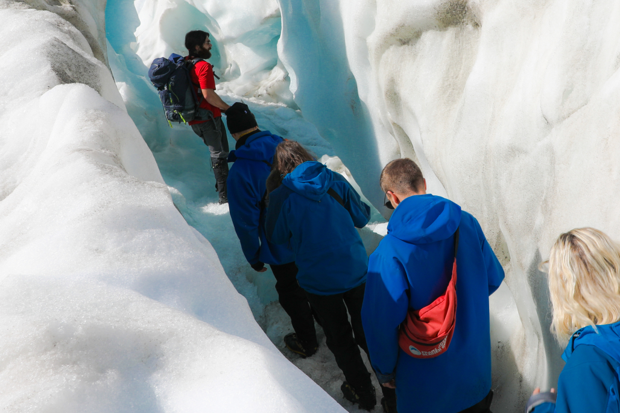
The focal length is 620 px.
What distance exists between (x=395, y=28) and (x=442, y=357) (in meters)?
1.97

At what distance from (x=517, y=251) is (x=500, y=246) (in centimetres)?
22

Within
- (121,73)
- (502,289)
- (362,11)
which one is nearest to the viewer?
(502,289)

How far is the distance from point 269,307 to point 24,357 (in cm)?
283

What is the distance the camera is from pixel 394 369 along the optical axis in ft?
7.36

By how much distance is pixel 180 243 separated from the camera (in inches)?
73.5

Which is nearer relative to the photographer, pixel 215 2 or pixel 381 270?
pixel 381 270

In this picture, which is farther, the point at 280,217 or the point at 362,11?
the point at 362,11

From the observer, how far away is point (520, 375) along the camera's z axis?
291 centimetres

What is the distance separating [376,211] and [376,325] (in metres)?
2.99

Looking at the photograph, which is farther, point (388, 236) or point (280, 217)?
point (280, 217)

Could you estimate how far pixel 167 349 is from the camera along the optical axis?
1438 mm

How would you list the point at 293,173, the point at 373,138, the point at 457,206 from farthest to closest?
the point at 373,138 > the point at 293,173 > the point at 457,206

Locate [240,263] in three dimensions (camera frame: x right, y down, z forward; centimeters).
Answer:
(-45, 38, 457)

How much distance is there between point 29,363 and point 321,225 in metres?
1.46

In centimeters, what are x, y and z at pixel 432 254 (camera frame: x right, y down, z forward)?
(40, 16, 202)

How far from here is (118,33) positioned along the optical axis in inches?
361

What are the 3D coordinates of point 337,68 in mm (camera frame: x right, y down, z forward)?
(215, -1055, 4702)

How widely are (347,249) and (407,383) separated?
680mm

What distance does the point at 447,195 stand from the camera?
345cm

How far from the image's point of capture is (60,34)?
3.13 m

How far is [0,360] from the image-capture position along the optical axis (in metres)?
1.38

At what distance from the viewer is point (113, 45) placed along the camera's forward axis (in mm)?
8987
